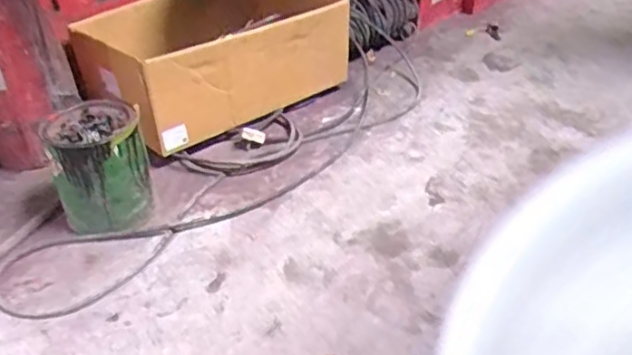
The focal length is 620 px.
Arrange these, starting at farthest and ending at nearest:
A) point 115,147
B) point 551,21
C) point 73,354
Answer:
point 551,21
point 115,147
point 73,354

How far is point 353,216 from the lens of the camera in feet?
3.71

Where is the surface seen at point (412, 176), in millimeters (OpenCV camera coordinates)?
(183, -3, 1197)

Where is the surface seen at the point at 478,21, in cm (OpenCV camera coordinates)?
(45.0, -43.4, 175.3)

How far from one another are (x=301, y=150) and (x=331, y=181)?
11.5 cm

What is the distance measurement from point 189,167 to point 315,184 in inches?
9.76

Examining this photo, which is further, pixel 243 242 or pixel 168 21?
pixel 168 21

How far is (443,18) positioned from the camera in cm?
173.3

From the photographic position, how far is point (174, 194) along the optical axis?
115.6 centimetres

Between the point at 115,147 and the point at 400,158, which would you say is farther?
the point at 400,158

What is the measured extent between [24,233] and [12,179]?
182 mm

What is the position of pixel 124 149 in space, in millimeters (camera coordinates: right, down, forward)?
(-312, -45, 1011)

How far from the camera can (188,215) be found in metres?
1.09

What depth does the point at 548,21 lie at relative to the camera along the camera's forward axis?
1.74 m

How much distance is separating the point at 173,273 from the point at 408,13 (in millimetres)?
980

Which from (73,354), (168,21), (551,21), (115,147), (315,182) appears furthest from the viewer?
(551,21)

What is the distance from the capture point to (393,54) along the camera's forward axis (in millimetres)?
1585

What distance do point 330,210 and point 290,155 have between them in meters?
0.18

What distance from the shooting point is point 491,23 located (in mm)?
1732

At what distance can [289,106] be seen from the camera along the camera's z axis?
4.512ft

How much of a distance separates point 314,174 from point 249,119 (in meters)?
0.22

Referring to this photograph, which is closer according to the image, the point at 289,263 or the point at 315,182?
the point at 289,263

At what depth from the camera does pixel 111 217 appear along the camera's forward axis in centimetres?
107.7
